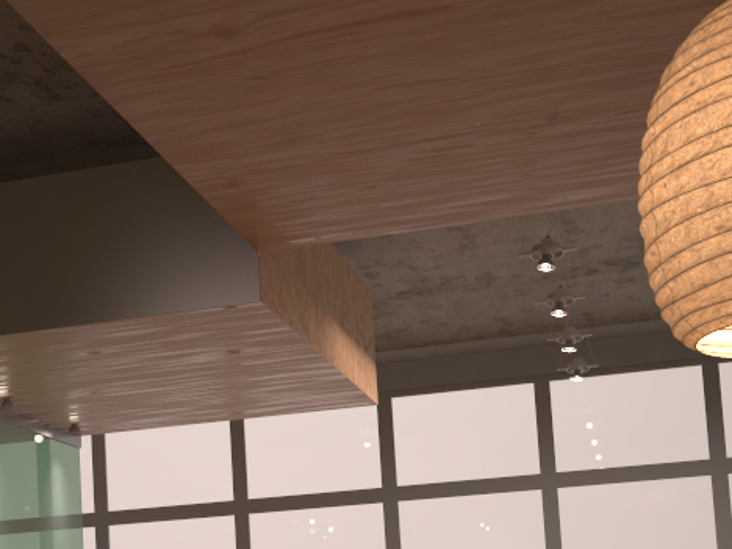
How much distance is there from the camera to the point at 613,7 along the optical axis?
333 centimetres

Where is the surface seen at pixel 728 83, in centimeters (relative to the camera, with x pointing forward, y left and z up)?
(182, -44, 22)

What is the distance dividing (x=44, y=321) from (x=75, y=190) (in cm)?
49

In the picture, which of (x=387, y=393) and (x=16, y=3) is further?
(x=387, y=393)

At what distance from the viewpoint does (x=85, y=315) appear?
195 inches

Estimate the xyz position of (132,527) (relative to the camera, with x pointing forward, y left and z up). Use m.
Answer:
(9.31, 1.60, -1.72)

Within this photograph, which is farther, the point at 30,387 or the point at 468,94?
the point at 30,387

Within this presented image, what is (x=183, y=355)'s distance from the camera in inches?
218

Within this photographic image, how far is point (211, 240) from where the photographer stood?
493cm

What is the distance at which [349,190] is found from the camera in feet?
14.3

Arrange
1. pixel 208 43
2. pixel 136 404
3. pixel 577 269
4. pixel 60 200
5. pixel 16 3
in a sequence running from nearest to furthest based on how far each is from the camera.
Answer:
pixel 16 3, pixel 208 43, pixel 60 200, pixel 136 404, pixel 577 269

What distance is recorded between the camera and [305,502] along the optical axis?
911cm

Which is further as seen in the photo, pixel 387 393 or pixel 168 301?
pixel 387 393

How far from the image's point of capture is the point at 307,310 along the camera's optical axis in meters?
5.54

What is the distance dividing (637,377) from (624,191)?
4.51 m

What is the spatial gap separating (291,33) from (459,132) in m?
0.81

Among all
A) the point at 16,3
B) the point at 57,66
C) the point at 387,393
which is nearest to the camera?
the point at 16,3

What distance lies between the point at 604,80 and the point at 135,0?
1271mm

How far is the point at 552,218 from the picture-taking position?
268 inches

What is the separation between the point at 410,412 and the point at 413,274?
5.99 feet

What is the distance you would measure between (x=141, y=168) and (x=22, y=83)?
504 mm

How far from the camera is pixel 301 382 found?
6.21 m

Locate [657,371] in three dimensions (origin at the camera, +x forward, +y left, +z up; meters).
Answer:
(8.90, -1.81, -0.62)
